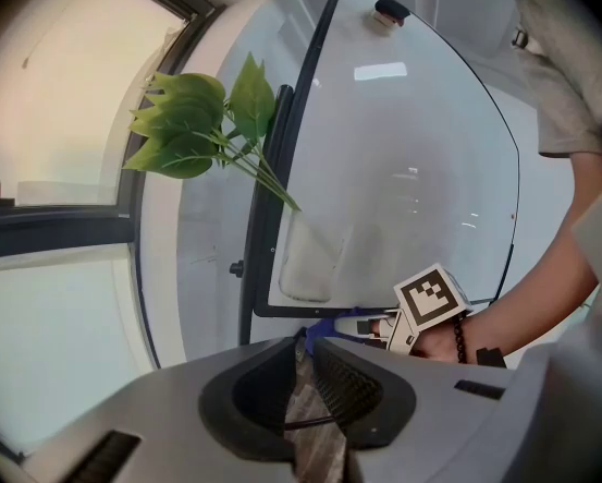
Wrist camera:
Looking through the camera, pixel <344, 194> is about 0.231 metres away.
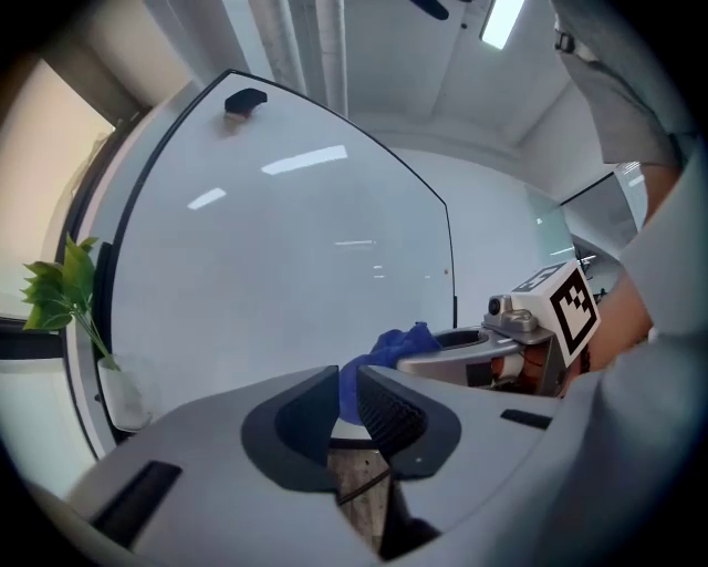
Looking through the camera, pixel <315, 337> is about 0.347 metres away.
